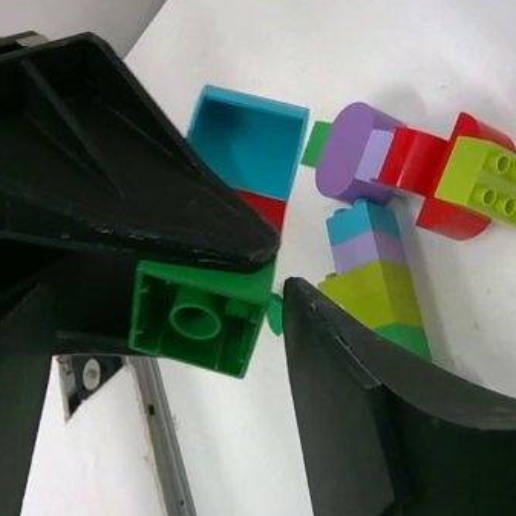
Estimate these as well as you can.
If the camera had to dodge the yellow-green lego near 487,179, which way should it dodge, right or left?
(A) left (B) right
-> A
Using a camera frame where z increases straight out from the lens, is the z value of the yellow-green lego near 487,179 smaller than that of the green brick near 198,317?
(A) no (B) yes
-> A
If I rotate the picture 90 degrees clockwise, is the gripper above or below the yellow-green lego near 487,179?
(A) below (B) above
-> B
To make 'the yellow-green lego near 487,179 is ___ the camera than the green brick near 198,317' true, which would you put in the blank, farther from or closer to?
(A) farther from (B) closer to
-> A
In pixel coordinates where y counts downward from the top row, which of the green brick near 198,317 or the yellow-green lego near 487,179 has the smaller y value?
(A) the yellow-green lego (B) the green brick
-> A
